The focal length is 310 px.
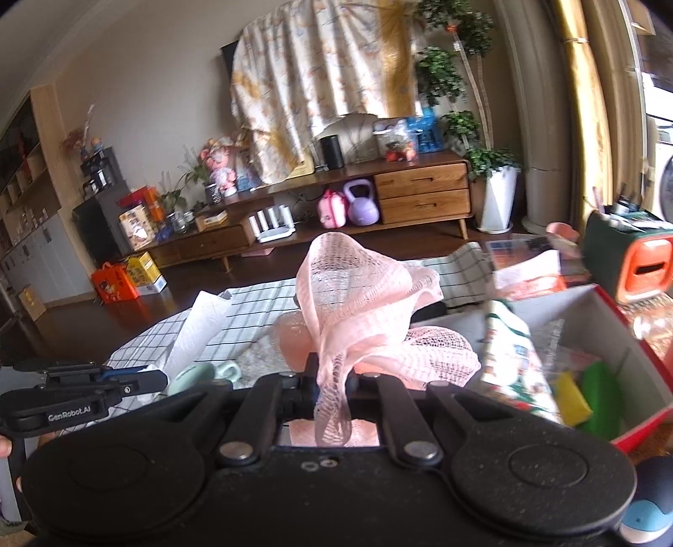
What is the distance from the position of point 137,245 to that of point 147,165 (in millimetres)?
655

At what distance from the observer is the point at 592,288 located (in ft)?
1.011

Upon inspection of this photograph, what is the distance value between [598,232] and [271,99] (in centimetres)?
179.1

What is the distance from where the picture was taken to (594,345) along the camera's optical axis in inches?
12.26

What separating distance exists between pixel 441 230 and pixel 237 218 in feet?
4.204

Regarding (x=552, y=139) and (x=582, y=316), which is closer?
(x=582, y=316)

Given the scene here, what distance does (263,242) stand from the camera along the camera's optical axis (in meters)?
1.971

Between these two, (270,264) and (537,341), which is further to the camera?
(270,264)

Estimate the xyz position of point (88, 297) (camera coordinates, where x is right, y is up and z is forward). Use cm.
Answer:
(-247.7, -10.9, 250.5)

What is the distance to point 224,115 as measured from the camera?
178.2cm

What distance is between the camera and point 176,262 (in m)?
2.110

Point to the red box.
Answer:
(603,345)

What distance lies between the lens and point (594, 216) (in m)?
0.393

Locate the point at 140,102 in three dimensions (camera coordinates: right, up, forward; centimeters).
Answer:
(-146.4, 141.7, 176.8)

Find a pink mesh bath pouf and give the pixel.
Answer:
(358, 306)

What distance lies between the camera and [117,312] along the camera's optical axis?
81.51 inches

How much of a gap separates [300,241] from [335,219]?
265mm

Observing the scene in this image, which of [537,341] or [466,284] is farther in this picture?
[466,284]

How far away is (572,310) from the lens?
0.328 meters

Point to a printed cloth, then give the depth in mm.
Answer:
(512, 358), 259 mm
